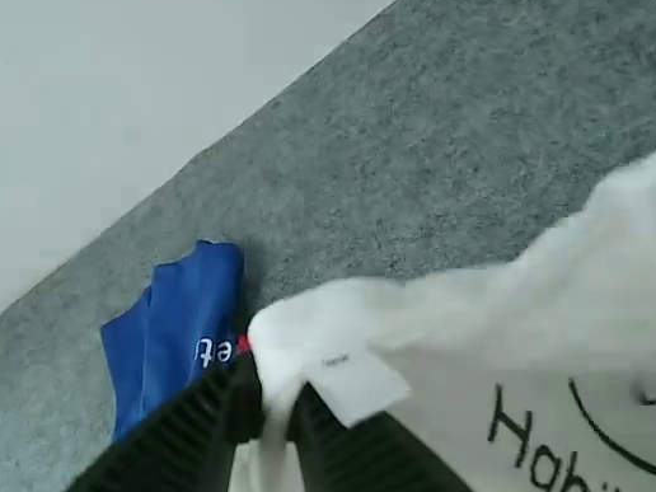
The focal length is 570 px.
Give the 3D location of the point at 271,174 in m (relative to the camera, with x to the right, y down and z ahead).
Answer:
(-0.047, -0.059, 0.477)

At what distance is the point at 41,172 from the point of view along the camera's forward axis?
19.70 inches

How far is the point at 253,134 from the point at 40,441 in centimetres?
32.1

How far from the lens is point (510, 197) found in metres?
0.353

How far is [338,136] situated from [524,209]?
0.168m

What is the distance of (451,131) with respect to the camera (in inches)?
15.76

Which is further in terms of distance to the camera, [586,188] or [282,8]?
[282,8]

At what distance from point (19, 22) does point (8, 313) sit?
12.26 inches

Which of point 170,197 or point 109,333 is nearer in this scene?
point 109,333

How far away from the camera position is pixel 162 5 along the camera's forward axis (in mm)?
440

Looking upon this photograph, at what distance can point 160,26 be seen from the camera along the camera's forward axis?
45.0cm

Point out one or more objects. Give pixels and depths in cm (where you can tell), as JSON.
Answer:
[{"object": "blue shirt", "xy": [170, 337], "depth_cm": 40.6}, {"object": "white shirt", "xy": [558, 346]}]

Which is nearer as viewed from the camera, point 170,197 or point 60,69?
point 60,69

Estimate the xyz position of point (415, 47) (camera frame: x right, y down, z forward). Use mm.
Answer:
(67, -154, 458)

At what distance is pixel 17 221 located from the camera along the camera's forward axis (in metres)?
0.526

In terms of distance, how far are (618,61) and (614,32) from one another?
2.5cm

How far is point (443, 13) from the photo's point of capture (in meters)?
0.461

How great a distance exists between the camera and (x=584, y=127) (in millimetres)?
350
